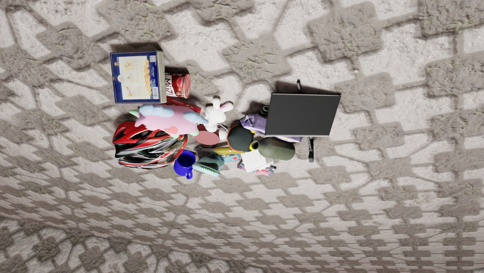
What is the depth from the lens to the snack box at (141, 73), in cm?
97.1
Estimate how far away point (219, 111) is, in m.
1.123
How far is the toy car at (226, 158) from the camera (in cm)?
140.7
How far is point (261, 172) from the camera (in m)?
1.447
